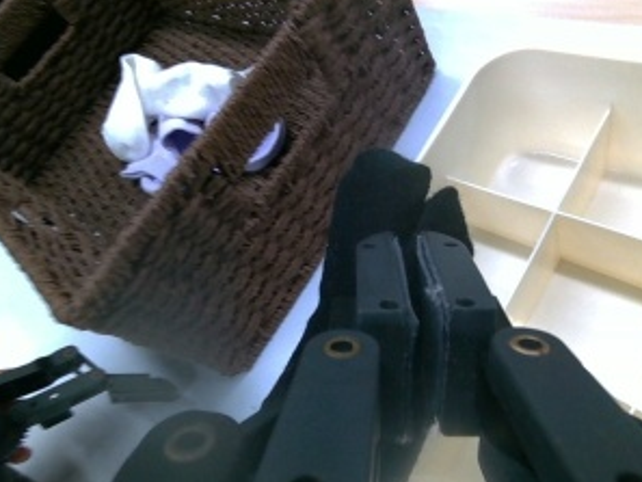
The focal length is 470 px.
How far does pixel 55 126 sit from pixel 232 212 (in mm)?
383

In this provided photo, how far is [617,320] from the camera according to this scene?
0.210 meters

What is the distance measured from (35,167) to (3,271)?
0.119 m

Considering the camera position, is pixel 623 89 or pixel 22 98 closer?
pixel 623 89

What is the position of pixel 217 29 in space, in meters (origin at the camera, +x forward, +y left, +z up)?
(0.505, 0.107, 0.223)

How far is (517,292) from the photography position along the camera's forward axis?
197 mm

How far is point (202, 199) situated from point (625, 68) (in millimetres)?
200

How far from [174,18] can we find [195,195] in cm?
41.7

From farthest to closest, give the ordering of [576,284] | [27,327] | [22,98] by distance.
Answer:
[22,98], [27,327], [576,284]

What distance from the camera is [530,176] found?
264 millimetres

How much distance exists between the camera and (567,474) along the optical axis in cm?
4.5

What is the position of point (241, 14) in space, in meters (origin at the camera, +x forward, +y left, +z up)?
(0.454, 0.074, 0.215)

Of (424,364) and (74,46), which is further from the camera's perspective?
(74,46)

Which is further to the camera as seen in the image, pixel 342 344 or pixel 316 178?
pixel 316 178

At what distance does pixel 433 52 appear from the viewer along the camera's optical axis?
1.130 ft

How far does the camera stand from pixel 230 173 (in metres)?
0.234

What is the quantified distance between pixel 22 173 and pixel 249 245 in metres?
0.383

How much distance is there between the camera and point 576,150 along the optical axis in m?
0.250

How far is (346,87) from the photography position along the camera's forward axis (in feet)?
0.902

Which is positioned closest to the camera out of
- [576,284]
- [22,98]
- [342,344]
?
[342,344]

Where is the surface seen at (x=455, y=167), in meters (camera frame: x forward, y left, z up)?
(0.237, -0.070, 0.038)

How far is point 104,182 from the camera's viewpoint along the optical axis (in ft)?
1.525

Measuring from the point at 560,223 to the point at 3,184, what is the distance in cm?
43.5
